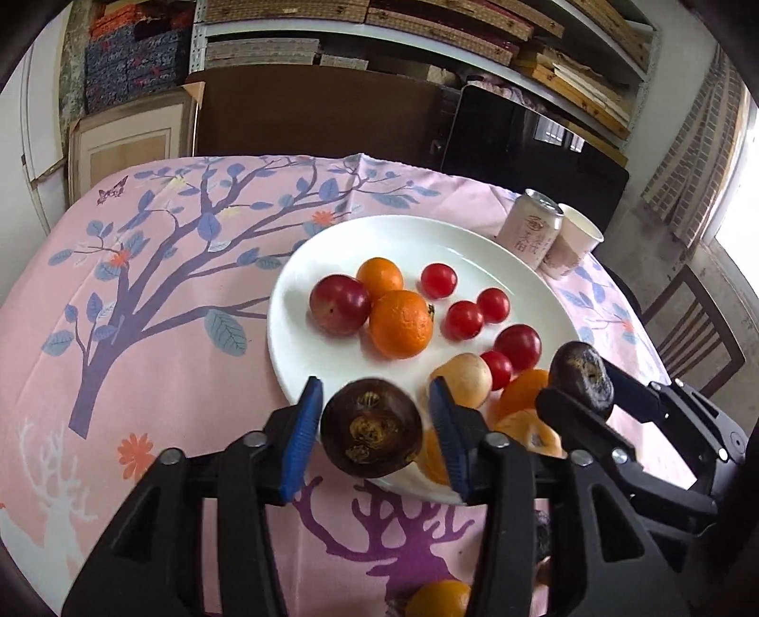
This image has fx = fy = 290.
the orange fruit at [402, 315] measured width:
40 millimeters
the dark chestnut at [370, 429]/the red tomato at [520, 343] closer to camera:
the dark chestnut
